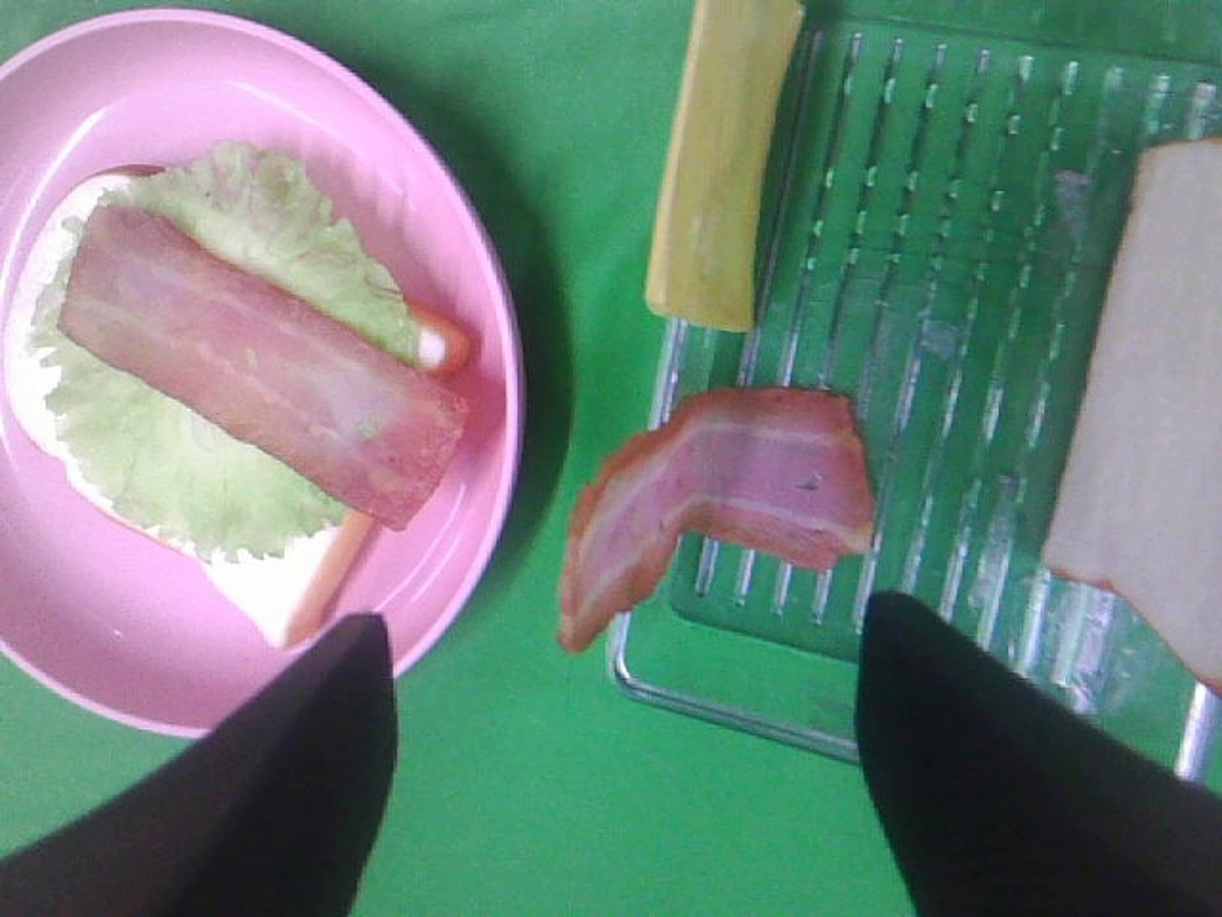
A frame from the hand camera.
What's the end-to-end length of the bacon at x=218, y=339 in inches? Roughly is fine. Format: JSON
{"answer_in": 5}

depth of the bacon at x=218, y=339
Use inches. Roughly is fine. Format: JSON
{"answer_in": 11}

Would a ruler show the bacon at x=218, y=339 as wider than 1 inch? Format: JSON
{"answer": true}

